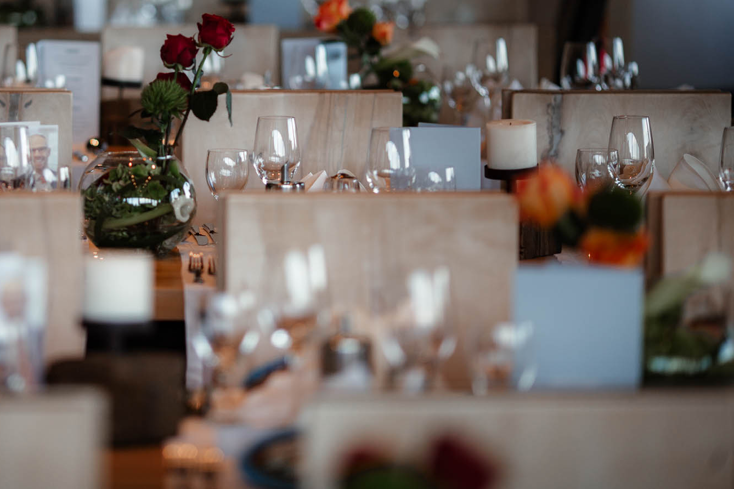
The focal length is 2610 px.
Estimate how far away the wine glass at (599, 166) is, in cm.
450.9
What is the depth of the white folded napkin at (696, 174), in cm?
459.5
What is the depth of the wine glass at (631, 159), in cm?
451.6
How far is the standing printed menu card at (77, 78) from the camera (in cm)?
574.7
